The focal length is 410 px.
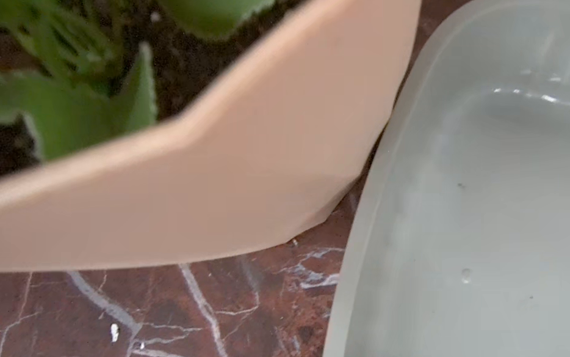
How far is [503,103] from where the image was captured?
0.746 feet

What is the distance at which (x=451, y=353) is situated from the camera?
20.1cm

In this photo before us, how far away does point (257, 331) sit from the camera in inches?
9.09

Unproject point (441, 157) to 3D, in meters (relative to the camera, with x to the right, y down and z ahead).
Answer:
(0.092, -0.012, 0.229)

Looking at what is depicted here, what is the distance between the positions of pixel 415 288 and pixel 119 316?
6.41 inches

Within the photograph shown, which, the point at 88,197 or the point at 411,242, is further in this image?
the point at 411,242

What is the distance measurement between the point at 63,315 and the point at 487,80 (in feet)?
0.883

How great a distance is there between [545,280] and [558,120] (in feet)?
0.298

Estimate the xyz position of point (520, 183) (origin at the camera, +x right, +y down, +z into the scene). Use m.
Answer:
(0.136, 0.002, 0.213)

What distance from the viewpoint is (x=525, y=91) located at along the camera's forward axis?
0.225 metres

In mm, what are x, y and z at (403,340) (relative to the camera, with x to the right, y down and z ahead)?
(64, 83, 209)

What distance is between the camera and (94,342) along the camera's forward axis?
0.252 m

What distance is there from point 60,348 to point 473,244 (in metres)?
0.232

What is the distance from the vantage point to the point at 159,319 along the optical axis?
0.246m

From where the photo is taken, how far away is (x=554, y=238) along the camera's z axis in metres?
0.200

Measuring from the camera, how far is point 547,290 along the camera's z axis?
19.5 cm

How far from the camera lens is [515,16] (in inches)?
7.21

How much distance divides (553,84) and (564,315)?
0.126 m

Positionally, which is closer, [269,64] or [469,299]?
[269,64]

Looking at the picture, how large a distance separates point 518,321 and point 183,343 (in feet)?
0.604
